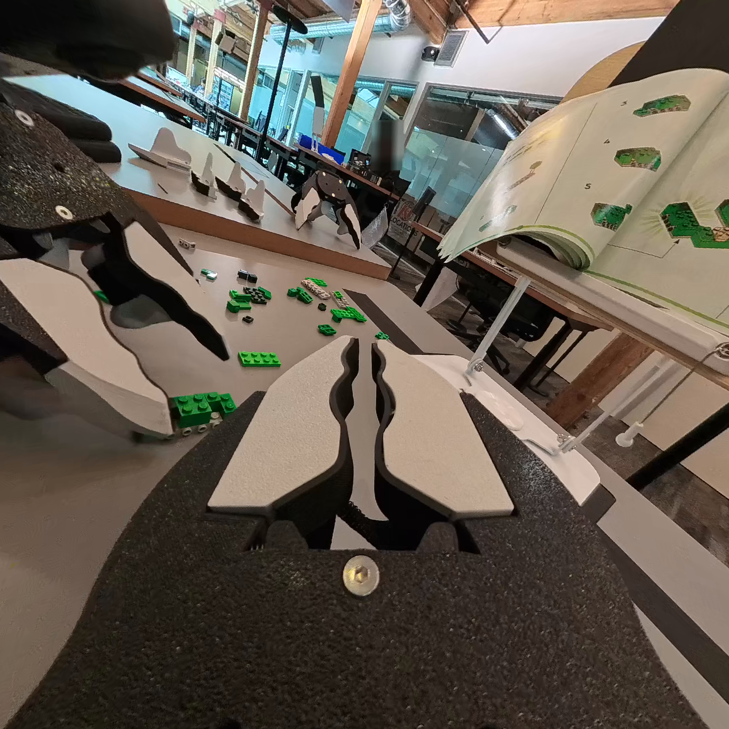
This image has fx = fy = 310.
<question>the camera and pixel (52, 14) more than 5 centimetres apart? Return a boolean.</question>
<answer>True</answer>
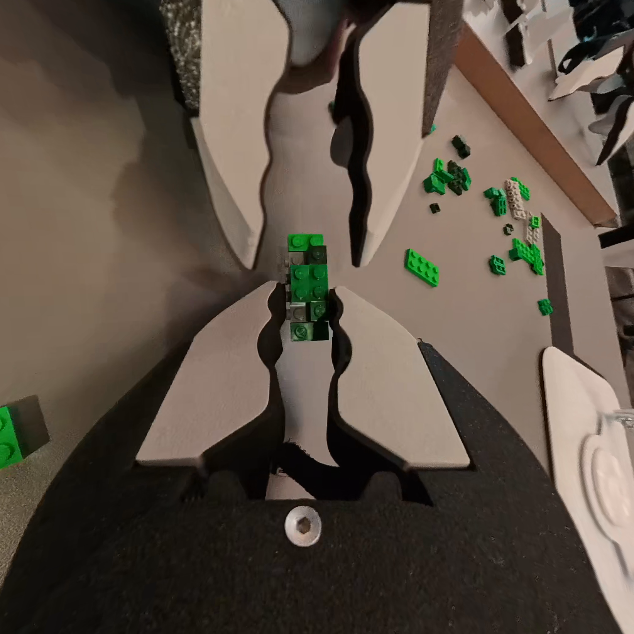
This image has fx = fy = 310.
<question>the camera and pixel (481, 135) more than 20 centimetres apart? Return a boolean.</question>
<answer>True</answer>
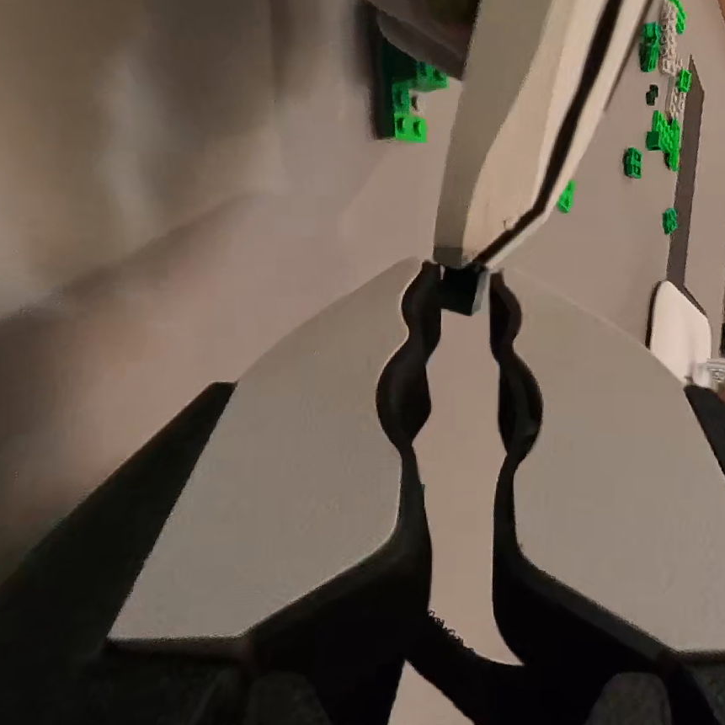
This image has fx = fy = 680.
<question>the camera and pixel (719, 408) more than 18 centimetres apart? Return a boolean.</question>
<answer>False</answer>
